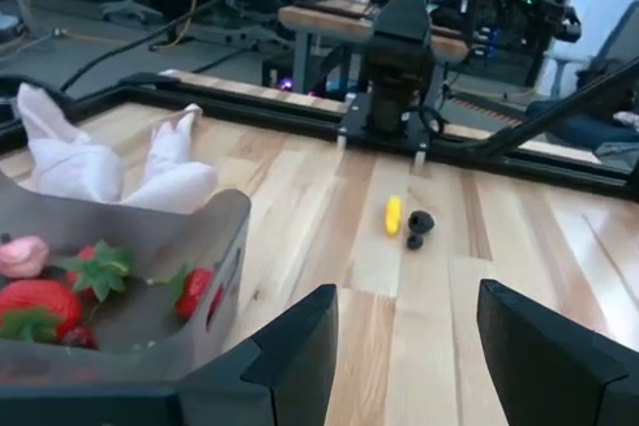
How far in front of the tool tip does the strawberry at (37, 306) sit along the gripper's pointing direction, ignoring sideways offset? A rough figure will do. Estimated 10 centimetres.
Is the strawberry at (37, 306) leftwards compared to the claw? Yep.
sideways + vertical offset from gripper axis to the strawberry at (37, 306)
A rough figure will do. Shift 19 centimetres to the left and 6 centimetres down.
